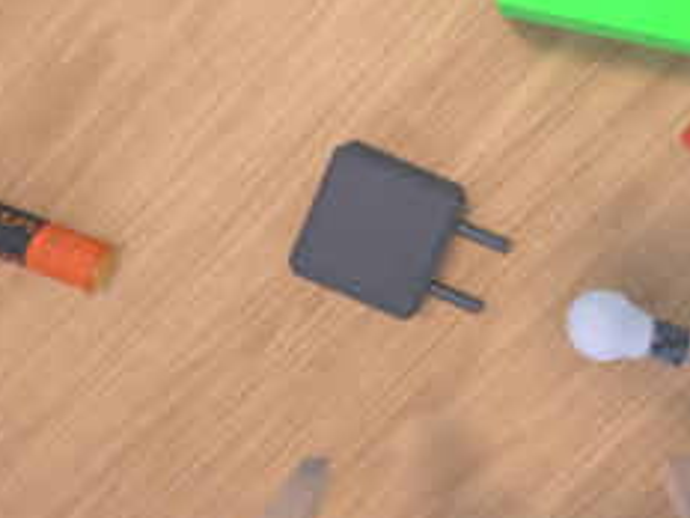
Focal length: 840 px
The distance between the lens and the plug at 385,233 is 227mm.
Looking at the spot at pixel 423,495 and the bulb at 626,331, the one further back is the spot at pixel 423,495.
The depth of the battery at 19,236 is 252mm.
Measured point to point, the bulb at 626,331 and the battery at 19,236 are 168mm apart.
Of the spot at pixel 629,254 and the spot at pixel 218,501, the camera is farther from the spot at pixel 218,501.
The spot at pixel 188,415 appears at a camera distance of 271mm.
